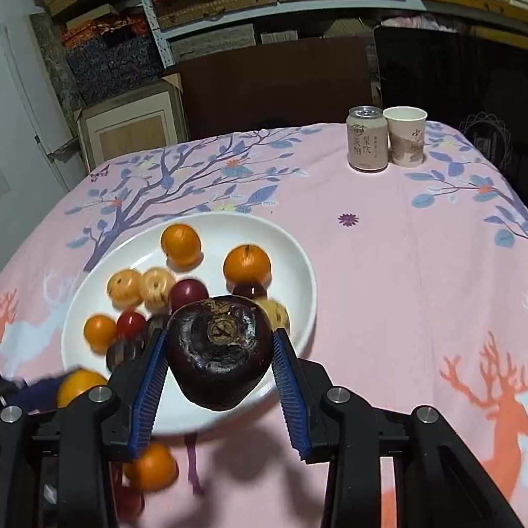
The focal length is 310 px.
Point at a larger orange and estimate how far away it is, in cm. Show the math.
Position in the image: (248, 262)
Opposite edges: (223, 265), (270, 264)
Size in the image = √((270 − 223)² + (265 − 264)²) = 47 px
Physical size ≈ 4.4 cm
Depth = focal length × physical size ÷ size in the image = 310 × 4.4 ÷ 47 = 29.0 cm
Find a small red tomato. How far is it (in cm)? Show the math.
Position in the image: (187, 291)
Opposite edges: (169, 299), (204, 284)
Size in the image = √((204 − 169)² + (299 − 284)²) = 38 px
Physical size ≈ 3.5 cm
Depth = focal length × physical size ÷ size in the image = 310 × 3.5 ÷ 38 = 28.6 cm
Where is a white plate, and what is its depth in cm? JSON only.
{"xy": [223, 231], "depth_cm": 36.0}
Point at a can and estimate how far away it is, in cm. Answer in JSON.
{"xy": [367, 127], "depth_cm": 37.5}
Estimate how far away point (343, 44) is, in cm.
94.1
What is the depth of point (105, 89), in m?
1.423
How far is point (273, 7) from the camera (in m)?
0.924
